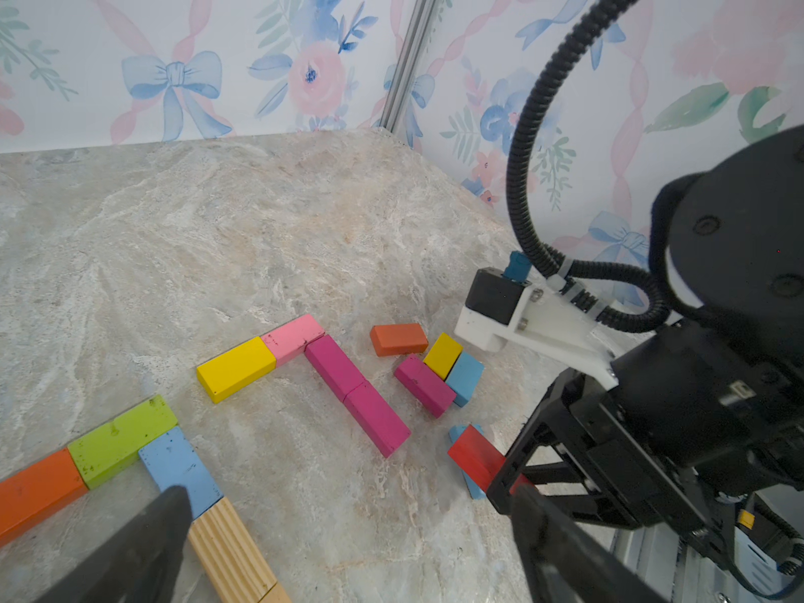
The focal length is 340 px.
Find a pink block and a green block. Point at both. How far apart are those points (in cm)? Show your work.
Pink block: pixel (292, 337), depth: about 32.0 cm
Green block: pixel (122, 442), depth: about 22.6 cm
Gap in the image plane: about 11.3 cm
Depth gap = 32.0 - 22.6 = 9.4 cm
Total distance = sqrt(gap in the image plane^2 + depth gap^2) = sqrt(11.3^2 + 9.4^2) = 14.7 cm
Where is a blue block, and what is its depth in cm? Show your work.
Pixel: (179, 464)
Opposite edges: (155, 438), (204, 511)
Apparent size = sqrt((204 - 155)^2 + (511 - 438)^2) = 88 px
Actual size: about 5.8 cm
Depth = focal length * actual size / apparent size = 340 * 5.8 / 88 = 22.4 cm
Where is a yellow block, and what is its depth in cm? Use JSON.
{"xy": [235, 368], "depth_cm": 28.3}
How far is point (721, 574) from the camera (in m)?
0.299
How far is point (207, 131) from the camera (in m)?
0.550
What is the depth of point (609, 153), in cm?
55.0
